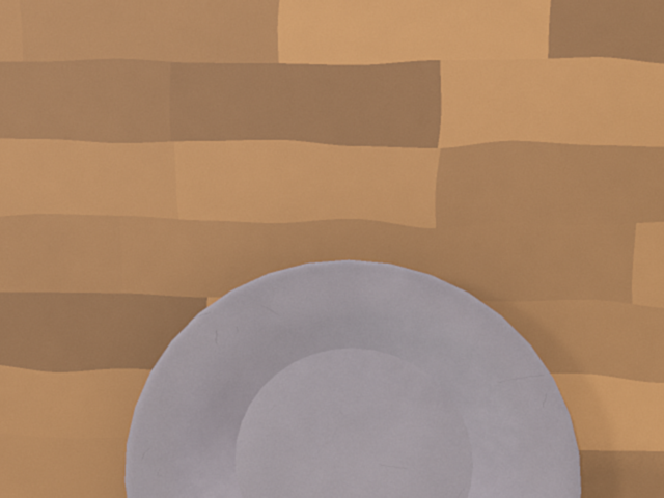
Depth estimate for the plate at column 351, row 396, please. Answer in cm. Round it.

~23 cm

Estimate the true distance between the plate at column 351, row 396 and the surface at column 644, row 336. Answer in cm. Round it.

~11 cm

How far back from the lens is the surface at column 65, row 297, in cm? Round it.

~24 cm

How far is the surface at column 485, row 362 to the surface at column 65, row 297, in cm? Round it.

~16 cm

